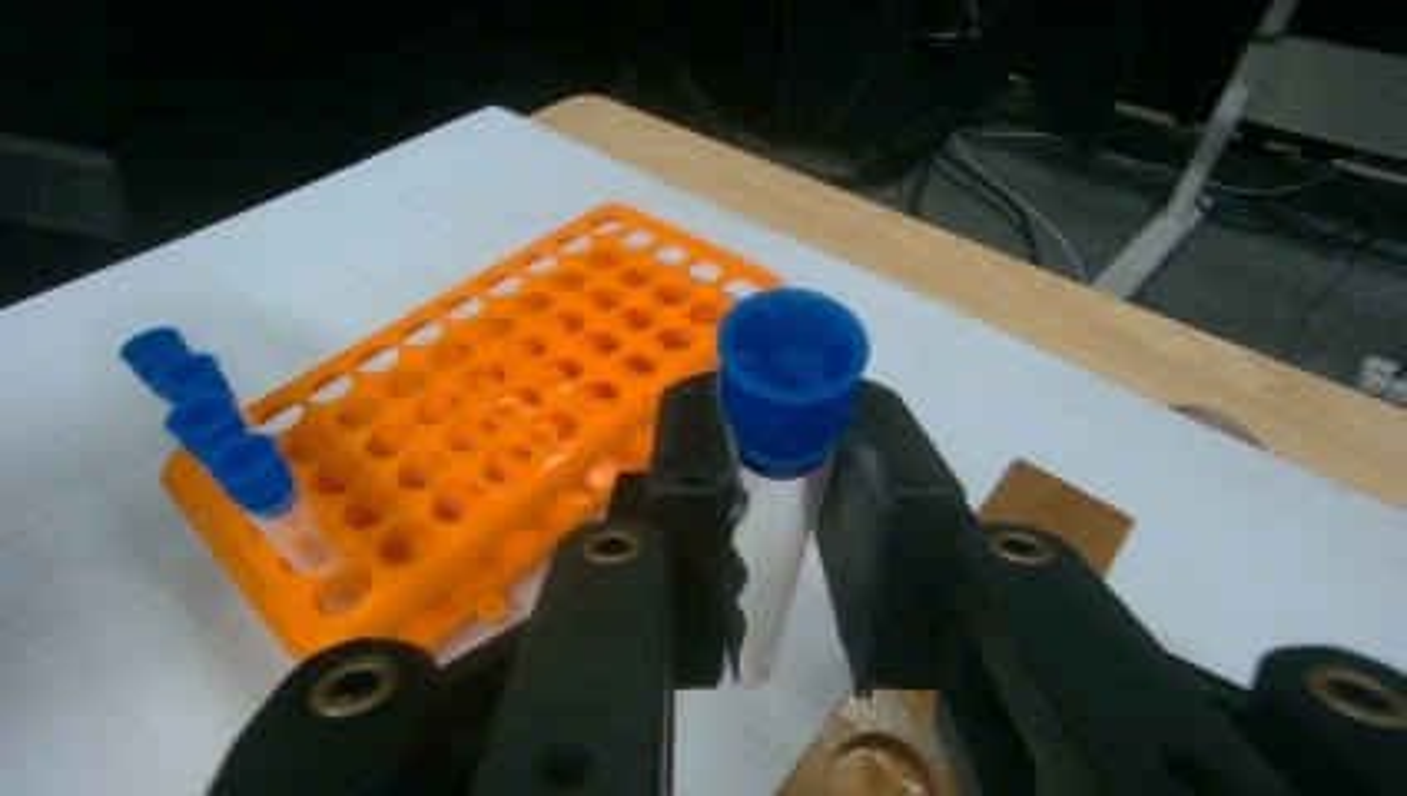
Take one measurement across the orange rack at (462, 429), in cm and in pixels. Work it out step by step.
Physical span ~ 24.1 cm
Edges: (244, 588), (775, 279)
Span in the image = sqrt((775 - 244)**2 + (588 - 279)**2) = 614 px
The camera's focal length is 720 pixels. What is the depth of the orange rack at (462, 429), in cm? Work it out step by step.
Distance = focal length * physical span / span in the image = 720 * 24.1 / 614 = 28.3 cm
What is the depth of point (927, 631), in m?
0.079
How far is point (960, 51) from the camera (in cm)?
169.5
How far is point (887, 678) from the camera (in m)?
0.081
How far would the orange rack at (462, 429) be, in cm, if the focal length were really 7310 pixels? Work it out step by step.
Distance = focal length * physical span / span in the image = 7310 * 24.1 / 614 = 286.9 cm
